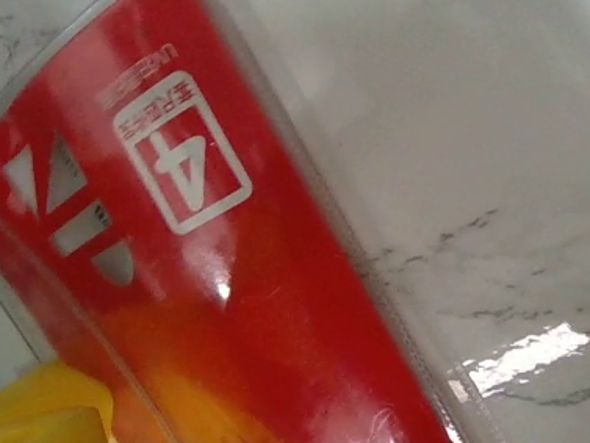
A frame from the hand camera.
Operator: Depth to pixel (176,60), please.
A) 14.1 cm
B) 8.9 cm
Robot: B
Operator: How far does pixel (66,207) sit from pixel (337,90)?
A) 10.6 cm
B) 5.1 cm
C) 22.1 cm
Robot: B
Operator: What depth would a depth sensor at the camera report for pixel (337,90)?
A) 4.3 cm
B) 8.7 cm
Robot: B
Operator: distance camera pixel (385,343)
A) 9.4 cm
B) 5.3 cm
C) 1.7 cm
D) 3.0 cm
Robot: A
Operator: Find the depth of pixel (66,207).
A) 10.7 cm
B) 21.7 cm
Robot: A
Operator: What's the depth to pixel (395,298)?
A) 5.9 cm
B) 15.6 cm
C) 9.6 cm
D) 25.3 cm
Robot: C
